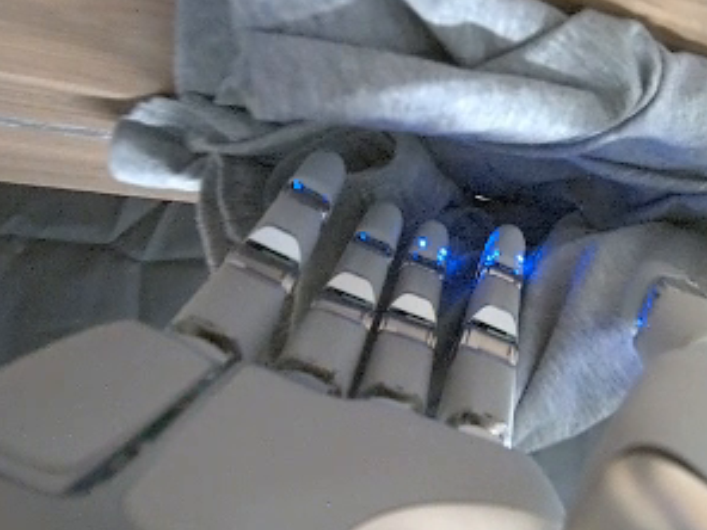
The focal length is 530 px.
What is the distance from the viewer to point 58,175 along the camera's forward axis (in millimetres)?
489

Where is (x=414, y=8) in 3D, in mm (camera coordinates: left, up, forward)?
(-14, 51, 114)

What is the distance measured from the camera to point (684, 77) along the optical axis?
118 millimetres

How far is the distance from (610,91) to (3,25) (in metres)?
0.197

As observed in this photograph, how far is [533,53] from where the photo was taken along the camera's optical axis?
0.116 meters

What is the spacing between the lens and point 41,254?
0.564m

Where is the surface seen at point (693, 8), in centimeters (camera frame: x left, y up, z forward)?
(-8.0, 5.6, 11.4)

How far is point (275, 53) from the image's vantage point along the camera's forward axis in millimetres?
125

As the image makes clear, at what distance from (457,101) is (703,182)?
7.4cm

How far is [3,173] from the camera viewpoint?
49.9cm

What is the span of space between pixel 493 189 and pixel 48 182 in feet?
1.614

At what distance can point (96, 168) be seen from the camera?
0.439m

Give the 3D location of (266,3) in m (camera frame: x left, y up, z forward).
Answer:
(0.018, 0.052, 0.120)

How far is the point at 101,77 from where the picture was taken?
23.7cm

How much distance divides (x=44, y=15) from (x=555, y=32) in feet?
0.530

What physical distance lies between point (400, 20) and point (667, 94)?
67mm

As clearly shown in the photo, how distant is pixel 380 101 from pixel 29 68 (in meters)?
0.180

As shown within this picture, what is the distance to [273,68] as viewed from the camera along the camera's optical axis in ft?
0.413
